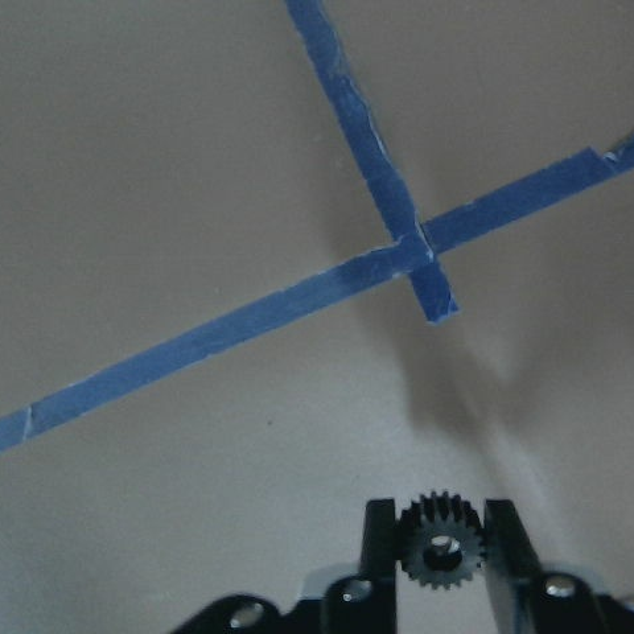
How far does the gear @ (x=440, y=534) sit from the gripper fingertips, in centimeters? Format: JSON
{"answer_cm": 1.6}

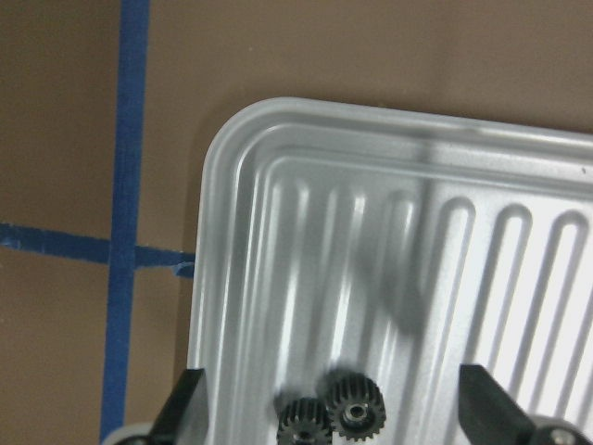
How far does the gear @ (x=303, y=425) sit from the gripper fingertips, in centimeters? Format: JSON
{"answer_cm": 2.2}

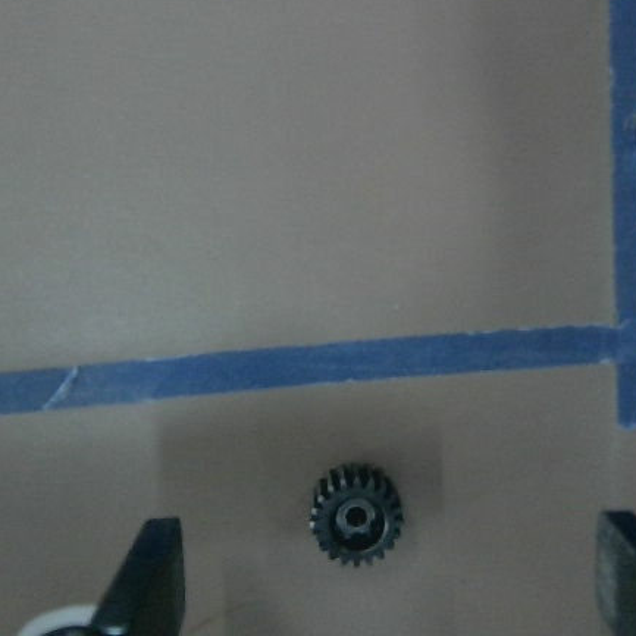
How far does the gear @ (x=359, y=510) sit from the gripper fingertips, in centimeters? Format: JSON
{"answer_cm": 0.8}

